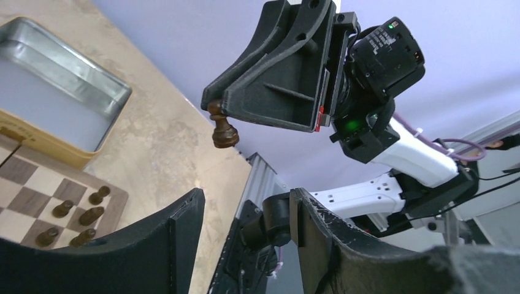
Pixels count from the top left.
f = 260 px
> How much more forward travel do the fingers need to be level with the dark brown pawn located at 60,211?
About 7.3 cm.
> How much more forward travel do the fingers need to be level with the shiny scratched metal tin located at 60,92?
About 27.5 cm.
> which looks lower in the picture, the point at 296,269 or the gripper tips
The point at 296,269 is lower in the picture.
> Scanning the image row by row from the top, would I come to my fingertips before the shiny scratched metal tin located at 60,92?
No.
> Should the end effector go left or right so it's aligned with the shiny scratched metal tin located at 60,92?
Left, as far as I can tell.
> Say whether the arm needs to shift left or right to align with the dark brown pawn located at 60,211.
That's left.
